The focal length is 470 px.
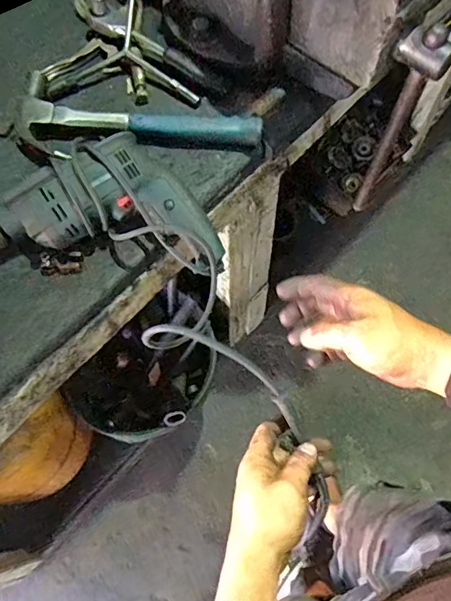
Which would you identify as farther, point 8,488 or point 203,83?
point 8,488

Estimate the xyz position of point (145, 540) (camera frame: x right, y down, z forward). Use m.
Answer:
(-0.192, 0.575, 1.128)

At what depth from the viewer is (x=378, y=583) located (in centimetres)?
47.9

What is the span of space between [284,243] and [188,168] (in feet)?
2.367

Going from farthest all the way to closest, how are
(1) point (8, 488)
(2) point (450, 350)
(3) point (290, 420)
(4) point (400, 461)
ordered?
(4) point (400, 461)
(1) point (8, 488)
(3) point (290, 420)
(2) point (450, 350)

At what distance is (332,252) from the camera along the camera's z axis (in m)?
1.328

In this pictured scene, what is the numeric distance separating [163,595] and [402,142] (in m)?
1.284

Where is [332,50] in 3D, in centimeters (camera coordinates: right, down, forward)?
(12.8, -30.0, 57.3)

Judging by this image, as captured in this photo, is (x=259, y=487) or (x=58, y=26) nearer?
(x=259, y=487)

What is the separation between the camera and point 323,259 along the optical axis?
133.4 centimetres

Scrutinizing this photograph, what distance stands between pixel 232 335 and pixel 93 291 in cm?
63.6

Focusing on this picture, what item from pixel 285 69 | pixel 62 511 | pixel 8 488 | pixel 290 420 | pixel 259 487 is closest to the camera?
pixel 259 487

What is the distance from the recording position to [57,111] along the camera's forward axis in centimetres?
61.3

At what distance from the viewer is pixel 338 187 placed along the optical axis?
1.241 m

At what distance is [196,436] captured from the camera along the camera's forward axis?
1.204 metres

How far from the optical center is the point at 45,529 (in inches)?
41.92

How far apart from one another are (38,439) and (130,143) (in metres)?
0.546

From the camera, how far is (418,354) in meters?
0.387

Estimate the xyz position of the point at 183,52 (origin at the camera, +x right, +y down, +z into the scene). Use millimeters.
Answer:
(-56, -335, 642)

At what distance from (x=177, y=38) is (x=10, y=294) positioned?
410 mm

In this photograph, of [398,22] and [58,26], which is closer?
[398,22]

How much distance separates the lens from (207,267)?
558 millimetres

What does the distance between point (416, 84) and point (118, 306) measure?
0.449 metres
